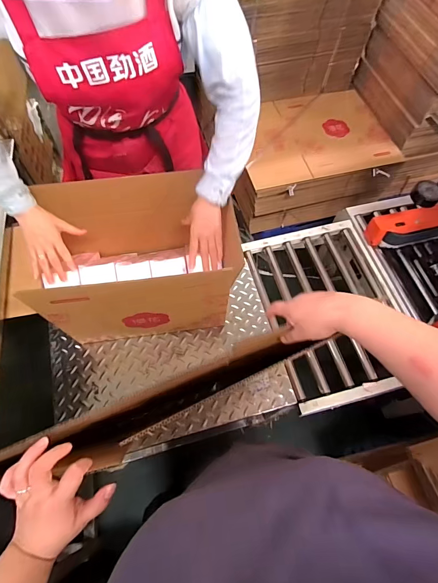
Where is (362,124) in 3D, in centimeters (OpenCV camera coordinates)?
(71.0, -82.5, 165.0)

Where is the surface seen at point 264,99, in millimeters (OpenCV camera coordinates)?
(232, -974, 1697)

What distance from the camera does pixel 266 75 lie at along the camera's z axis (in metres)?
1.581

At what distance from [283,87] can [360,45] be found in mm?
417

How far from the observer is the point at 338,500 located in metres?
0.274

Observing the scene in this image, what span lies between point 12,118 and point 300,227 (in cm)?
127.5

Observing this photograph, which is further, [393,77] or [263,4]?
[393,77]

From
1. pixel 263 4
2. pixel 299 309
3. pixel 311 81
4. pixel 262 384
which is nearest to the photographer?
pixel 299 309

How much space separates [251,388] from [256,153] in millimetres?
1048

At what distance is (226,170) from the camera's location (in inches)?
27.58

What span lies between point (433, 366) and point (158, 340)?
79.5cm

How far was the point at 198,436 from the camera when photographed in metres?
1.405

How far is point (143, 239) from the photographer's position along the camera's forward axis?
1084mm

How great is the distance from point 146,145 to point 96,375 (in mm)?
652

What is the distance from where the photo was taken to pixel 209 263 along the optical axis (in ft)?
2.734

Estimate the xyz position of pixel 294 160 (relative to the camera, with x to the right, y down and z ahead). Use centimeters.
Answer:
(33.6, -58.5, 149.7)

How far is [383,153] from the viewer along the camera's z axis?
151.4 centimetres

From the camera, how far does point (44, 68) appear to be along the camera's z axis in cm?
56.0

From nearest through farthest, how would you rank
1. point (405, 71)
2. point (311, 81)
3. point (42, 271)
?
1. point (42, 271)
2. point (405, 71)
3. point (311, 81)

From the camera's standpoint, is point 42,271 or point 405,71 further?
point 405,71

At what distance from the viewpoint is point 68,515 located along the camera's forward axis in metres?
0.390

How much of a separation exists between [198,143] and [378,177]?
1.065 m

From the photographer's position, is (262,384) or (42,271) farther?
(262,384)
